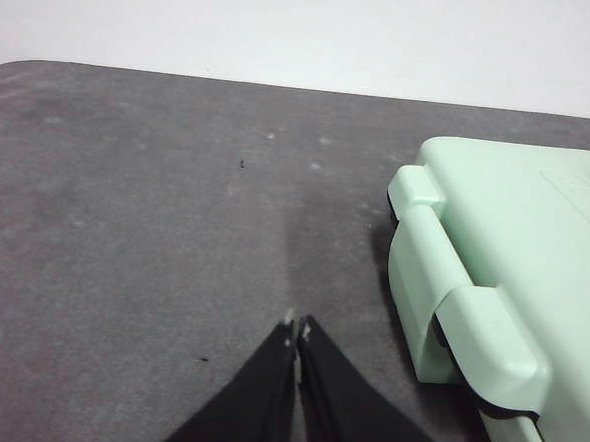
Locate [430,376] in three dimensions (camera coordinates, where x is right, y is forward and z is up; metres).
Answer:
(0.074, 0.249, -0.085)

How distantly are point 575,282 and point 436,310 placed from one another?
6.1 cm

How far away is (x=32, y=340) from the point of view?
9.78 inches

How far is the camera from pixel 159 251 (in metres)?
0.32

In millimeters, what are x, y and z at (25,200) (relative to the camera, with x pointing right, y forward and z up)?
(-210, 358, 16)

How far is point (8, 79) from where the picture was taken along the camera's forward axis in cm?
57.5

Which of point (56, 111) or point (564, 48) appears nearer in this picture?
point (56, 111)

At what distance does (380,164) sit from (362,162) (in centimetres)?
2.0

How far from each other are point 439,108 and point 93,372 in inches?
23.89

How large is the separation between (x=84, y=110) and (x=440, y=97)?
0.51 metres

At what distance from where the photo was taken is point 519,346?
0.18m

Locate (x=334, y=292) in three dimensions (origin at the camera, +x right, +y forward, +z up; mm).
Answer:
(27, 310, -49)

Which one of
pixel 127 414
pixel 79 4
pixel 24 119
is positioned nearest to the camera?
pixel 127 414

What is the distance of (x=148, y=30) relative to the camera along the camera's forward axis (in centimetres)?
64.4

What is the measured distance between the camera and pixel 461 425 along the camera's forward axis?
9.25 inches

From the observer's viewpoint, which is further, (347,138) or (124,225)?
(347,138)

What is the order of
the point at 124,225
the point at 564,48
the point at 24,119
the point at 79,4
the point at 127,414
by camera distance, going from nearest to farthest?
the point at 127,414 < the point at 124,225 < the point at 24,119 < the point at 79,4 < the point at 564,48

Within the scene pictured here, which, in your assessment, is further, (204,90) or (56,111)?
(204,90)

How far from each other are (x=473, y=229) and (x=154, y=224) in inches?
9.09

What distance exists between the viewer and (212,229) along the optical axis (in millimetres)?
355

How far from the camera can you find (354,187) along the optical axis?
1.458 ft

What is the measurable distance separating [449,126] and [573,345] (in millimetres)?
501

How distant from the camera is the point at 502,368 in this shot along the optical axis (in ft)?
0.56
